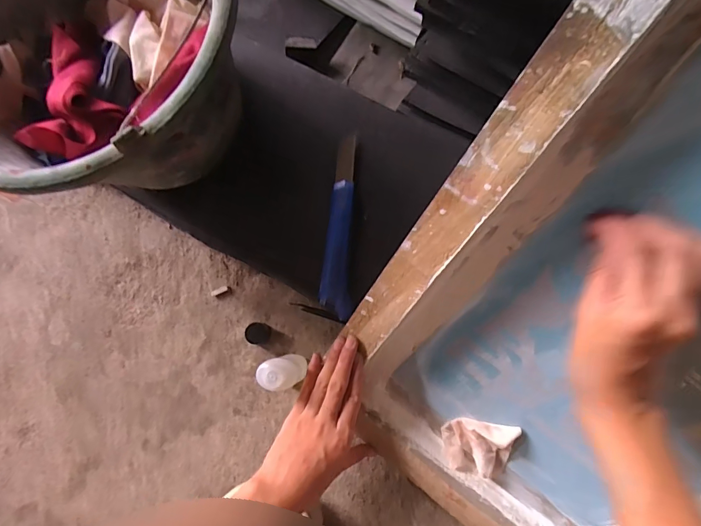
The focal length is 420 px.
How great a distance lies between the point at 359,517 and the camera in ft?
1.444

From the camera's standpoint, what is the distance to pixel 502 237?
1.027 feet

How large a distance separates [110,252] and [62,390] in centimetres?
16.2

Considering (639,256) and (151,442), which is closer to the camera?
(639,256)

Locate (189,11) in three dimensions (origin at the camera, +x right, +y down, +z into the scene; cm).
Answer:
(-13.5, -21.1, 35.0)

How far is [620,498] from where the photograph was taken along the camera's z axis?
0.826 ft

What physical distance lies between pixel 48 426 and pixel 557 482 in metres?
0.534

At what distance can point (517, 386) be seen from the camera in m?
0.363

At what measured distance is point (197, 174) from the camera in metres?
0.409

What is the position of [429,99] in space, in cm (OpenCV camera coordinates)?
(8.6, -17.9, 45.7)

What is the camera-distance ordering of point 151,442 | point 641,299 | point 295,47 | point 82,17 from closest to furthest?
point 641,299, point 82,17, point 151,442, point 295,47

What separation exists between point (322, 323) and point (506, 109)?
303 mm

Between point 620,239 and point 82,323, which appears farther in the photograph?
point 82,323

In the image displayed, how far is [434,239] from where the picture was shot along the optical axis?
296 millimetres

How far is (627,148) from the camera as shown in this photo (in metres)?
0.255

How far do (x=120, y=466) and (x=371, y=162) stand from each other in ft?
1.375

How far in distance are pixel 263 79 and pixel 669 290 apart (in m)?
0.390

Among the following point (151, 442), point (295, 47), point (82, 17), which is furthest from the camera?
point (295, 47)

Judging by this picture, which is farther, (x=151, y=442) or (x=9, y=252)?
(x=9, y=252)

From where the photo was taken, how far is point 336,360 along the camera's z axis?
0.377 metres

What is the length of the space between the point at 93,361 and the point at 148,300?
3.48 inches

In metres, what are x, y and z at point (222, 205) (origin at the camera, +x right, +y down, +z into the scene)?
(-0.136, -0.060, 0.442)

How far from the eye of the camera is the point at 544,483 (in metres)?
0.397
